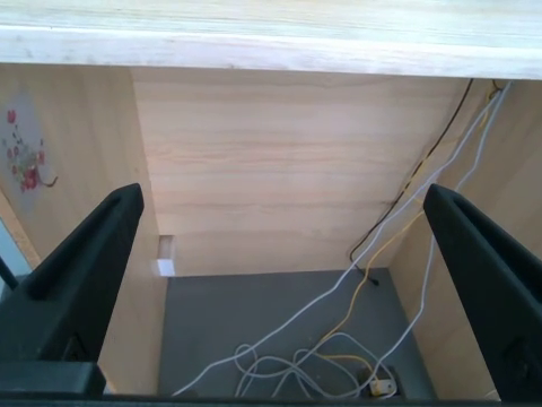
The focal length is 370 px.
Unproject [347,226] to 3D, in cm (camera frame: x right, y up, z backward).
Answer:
(21.0, -6.9, -103.9)

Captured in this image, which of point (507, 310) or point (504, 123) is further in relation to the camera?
point (504, 123)

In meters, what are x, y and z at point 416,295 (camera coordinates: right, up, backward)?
(0.412, -0.266, -1.064)

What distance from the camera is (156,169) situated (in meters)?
0.80

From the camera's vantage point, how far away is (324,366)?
99.1 cm

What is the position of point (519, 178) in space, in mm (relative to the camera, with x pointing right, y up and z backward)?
(474, 48, -723)

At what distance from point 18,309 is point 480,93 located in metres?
0.88

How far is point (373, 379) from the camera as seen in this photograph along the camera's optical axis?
3.215 ft

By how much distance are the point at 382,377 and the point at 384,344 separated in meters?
0.09

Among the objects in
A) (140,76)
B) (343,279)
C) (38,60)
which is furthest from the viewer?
(343,279)

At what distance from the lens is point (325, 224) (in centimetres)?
102.2

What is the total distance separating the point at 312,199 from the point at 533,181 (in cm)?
45.3

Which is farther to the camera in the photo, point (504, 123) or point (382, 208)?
point (382, 208)

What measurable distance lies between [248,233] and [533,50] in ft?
2.72

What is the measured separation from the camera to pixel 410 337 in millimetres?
1073

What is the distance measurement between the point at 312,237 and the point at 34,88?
2.744 feet

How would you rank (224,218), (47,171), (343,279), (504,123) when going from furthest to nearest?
(343,279) > (224,218) > (504,123) > (47,171)

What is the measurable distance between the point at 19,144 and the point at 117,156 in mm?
281

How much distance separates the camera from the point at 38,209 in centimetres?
31.4

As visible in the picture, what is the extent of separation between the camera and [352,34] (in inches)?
8.34

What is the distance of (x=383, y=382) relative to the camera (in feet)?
3.22

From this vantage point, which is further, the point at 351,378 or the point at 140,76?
the point at 351,378

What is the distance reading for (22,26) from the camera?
0.19 metres
